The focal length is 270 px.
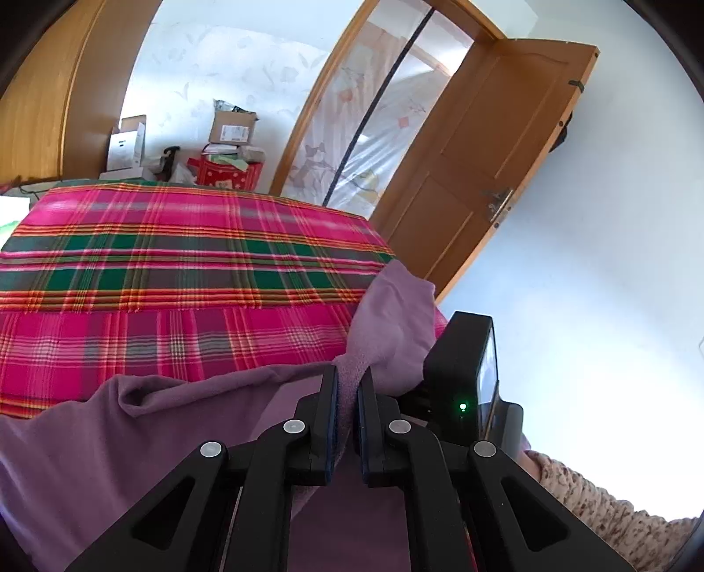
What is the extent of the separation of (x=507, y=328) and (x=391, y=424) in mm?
1379

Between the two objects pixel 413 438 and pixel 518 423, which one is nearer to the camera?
pixel 413 438

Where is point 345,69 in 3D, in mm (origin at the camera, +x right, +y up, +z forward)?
(-32, 1387, 1167)

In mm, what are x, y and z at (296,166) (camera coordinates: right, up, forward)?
(-350, 876, 1560)

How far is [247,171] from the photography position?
1.013m

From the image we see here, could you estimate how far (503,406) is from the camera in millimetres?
155

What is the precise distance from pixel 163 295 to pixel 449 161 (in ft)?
4.913

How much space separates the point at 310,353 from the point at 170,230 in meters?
0.271

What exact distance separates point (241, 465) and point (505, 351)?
4.661 feet

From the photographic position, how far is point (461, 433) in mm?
132

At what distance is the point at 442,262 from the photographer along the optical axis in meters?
1.246

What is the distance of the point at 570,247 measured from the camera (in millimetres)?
923

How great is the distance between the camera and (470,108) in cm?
114.4

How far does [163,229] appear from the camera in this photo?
0.314 metres

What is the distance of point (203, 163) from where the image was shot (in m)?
0.937

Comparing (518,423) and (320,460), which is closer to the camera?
(320,460)

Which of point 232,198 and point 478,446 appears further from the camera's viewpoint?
point 232,198
